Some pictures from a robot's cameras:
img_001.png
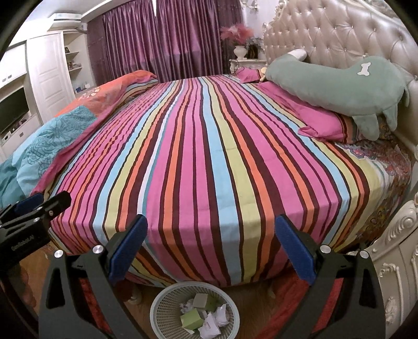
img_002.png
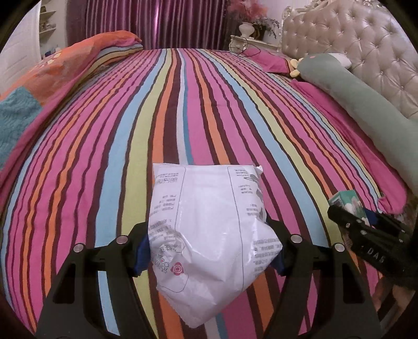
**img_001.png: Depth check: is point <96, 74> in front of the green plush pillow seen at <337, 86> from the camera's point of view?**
no

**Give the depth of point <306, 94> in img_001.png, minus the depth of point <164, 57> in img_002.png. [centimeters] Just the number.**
-27

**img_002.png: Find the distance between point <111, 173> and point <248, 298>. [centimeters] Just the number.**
24

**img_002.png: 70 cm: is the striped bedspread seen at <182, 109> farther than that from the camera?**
no

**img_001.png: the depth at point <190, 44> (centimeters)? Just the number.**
214

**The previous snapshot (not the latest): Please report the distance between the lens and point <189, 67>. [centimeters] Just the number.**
241

